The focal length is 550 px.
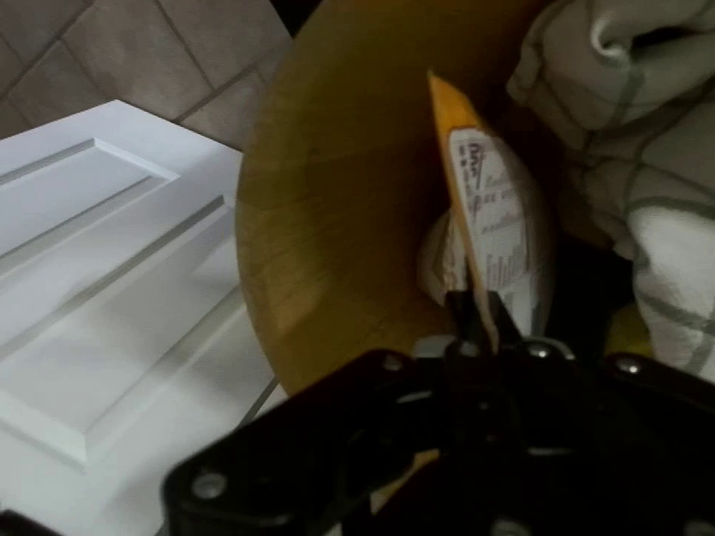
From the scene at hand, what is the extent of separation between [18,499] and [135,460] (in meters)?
0.123

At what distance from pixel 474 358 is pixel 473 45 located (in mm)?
134

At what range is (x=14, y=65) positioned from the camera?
1424mm

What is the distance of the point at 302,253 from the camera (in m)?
0.249

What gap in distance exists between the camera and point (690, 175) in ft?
0.589

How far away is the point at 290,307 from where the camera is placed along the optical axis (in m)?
0.257

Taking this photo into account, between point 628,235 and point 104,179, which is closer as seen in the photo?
point 628,235

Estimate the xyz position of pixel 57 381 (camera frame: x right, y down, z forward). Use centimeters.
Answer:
(-39.8, 15.1, 73.6)

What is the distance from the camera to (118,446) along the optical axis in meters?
0.687

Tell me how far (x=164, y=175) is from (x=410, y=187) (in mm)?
980

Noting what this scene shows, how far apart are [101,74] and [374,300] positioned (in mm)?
1305

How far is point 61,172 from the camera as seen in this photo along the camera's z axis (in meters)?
1.084

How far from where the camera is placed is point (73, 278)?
87.7 cm

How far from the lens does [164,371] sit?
782mm

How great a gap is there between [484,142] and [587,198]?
0.087m

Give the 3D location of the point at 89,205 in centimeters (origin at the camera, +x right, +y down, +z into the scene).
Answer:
(-49.4, -11.5, 102.3)

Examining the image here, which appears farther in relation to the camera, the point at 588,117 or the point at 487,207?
the point at 588,117

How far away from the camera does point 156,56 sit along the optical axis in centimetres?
124.5

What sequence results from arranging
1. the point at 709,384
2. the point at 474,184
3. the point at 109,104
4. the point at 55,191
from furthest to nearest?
the point at 109,104 > the point at 55,191 > the point at 474,184 > the point at 709,384

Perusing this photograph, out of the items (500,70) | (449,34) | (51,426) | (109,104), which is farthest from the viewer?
(109,104)

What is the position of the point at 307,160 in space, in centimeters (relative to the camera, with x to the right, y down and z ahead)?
(-2.0, -4.3, 21.9)

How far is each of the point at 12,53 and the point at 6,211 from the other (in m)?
0.677

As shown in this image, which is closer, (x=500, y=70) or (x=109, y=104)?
(x=500, y=70)
